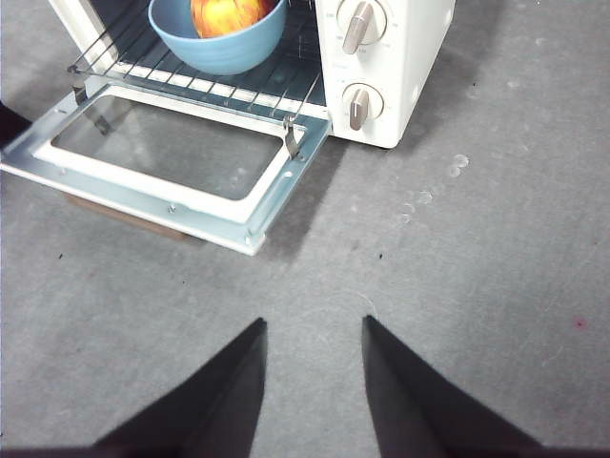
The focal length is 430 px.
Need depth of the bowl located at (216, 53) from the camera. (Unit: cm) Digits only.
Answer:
34.5
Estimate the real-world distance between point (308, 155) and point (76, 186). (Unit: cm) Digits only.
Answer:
20.1
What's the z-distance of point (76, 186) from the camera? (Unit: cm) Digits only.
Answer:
36.9
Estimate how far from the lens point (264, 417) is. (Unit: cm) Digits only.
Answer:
31.6
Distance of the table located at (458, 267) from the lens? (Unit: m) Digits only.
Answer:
0.363
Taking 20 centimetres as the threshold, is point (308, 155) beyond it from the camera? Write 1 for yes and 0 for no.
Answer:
1
